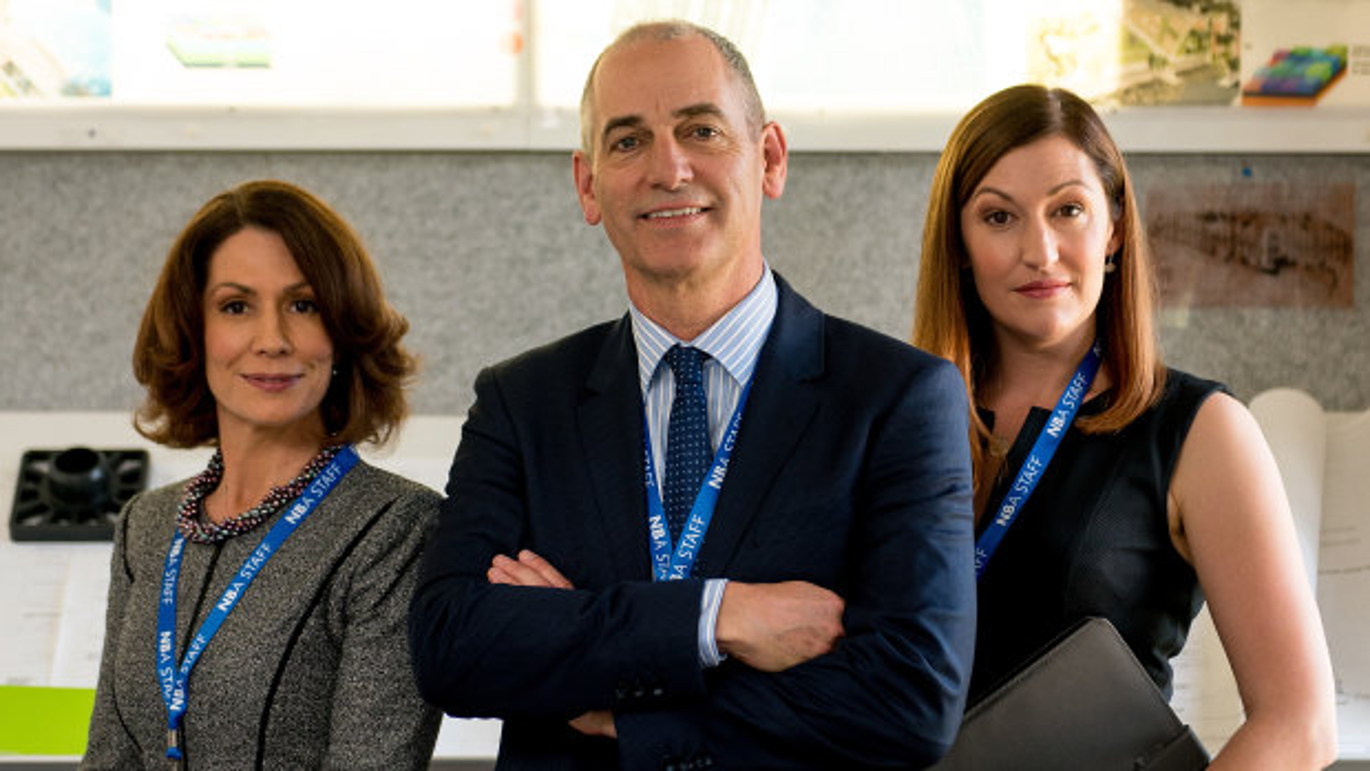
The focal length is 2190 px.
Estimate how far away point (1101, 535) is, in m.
2.060
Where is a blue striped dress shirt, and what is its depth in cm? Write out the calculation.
Location: (719, 394)
Endpoints: (701, 659), (767, 266)
Size in the image = √((767 - 701)² + (659 - 266)²) = 399 px
True size ≈ 36.7 cm
Distance = focal length · true size / size in the image = 2190 · 36.7 / 399 = 201.4 cm
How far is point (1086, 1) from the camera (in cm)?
274.2
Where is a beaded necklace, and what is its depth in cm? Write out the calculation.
Location: (250, 515)
Endpoints: (177, 522), (343, 445)
Size in the image = √((343 - 177)² + (522 - 445)²) = 183 px
True size ≈ 18.7 cm
Distance = focal length · true size / size in the image = 2190 · 18.7 / 183 = 223.8 cm
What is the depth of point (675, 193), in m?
1.988
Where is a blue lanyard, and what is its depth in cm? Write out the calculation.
Location: (228, 595)
Endpoints: (166, 754), (350, 445)
Size in the image = √((350 - 166)² + (754 - 445)²) = 360 px
True size ≈ 35.7 cm
Distance = focal length · true size / size in the image = 2190 · 35.7 / 360 = 217.2 cm
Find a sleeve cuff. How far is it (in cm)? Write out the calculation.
Location: (710, 624)
Endpoints: (708, 668), (712, 579)
Size in the image = √((712 - 708)² + (668 - 579)²) = 89 px
True size ≈ 7.5 cm
Distance = focal length · true size / size in the image = 2190 · 7.5 / 89 = 184.6 cm
